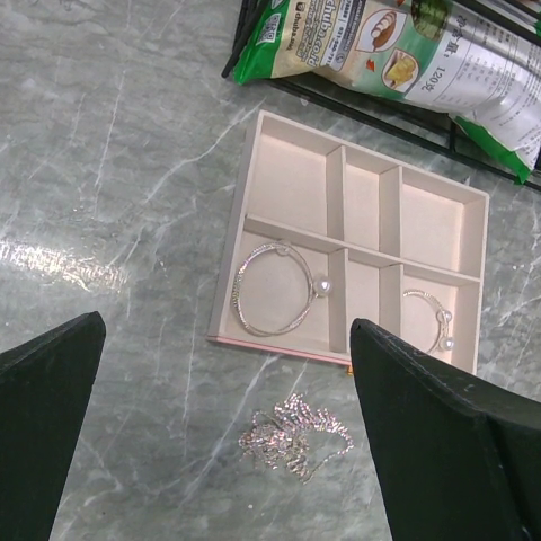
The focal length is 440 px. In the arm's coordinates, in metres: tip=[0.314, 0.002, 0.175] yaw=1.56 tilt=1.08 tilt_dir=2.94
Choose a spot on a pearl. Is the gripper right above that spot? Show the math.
Pearl: pixel (322, 284)
Where the gripper would land: (150, 336)
Offset right in the image ≈ 0.129 m
Offset up in the image ≈ 0.042 m
Image right, in the arm's axes = (cos(yaw), sin(yaw)) = (cos(1.56), sin(1.56)) = (0.011, 1.000)
Image up, in the arm's axes = (-sin(yaw), cos(yaw)) = (-1.000, 0.011)
Move = offset right · image right + offset up · image up = 0.129 · (0.011, 1.000) + 0.042 · (-1.000, 0.011) = (-0.041, 0.129) m
New position = tip + move = (0.314, 0.002) + (-0.041, 0.129) = (0.273, 0.131) m
Length of the move = √((-0.041)² + 0.129²) = 0.135 m
Lined up (within 0.02 m)? 0.135 ≥ 0.02, so no
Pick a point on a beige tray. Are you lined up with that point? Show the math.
Beige tray: pixel (380, 224)
Where the gripper would land: (150, 336)
Offset right in the image ≈ 0.186 m
Offset up in the image ≈ 0.097 m
Image right, in the arm's axes = (cos(yaw), sin(yaw)) = (cos(1.56), sin(1.56)) = (0.011, 1.000)
Image up, in the arm's axes = (-sin(yaw), cos(yaw)) = (-1.000, 0.011)
Move = offset right · image right + offset up · image up = 0.186 · (0.011, 1.000) + 0.097 · (-1.000, 0.011) = (-0.095, 0.187) m
New position = tip + move = (0.314, 0.002) + (-0.095, 0.187) = (0.219, 0.189) m
Length of the move = √((-0.095)² + 0.187²) = 0.210 m
Lined up (within 0.02 m)? 0.210 ≥ 0.02, so no
